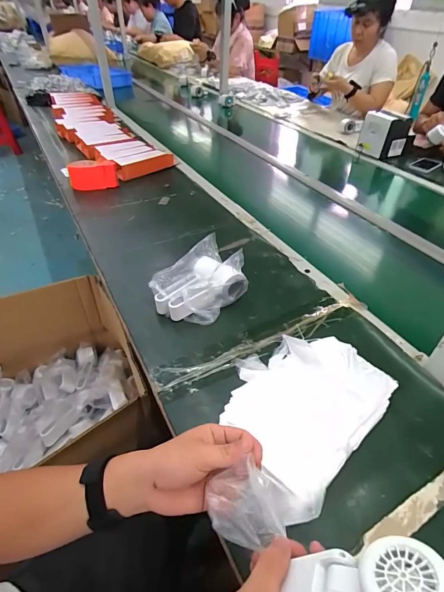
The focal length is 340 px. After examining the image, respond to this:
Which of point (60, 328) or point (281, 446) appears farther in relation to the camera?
point (60, 328)

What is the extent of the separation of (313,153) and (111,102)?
1.181m

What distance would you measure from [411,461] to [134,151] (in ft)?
3.814

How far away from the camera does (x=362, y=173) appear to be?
1356 mm

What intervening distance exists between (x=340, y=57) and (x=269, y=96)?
0.403m

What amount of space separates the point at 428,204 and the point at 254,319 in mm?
1206

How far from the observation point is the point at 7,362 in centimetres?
95.6

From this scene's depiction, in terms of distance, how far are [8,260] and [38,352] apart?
135.1 centimetres

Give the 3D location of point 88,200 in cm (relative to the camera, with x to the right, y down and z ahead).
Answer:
(-40.4, -28.9, 102.4)

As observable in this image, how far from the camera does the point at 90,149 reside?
4.009ft

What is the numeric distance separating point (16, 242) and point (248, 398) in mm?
2208

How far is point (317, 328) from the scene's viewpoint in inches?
24.73

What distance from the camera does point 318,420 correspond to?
45.4 centimetres

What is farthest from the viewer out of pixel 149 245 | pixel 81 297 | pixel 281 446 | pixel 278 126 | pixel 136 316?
pixel 278 126

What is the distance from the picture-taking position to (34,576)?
505 mm

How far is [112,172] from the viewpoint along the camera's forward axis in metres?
1.042

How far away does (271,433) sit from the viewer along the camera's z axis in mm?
464

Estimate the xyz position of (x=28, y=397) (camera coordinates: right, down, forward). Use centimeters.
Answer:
(-54.4, 28.7, 95.1)

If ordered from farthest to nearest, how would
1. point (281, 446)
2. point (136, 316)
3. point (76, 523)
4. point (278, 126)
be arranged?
point (278, 126)
point (136, 316)
point (281, 446)
point (76, 523)

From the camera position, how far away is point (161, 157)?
3.793ft

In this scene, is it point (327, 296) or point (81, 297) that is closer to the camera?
point (327, 296)

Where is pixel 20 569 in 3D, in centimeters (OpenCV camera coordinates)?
(-30.5, 41.4, 51.0)

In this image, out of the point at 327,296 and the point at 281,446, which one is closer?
the point at 281,446
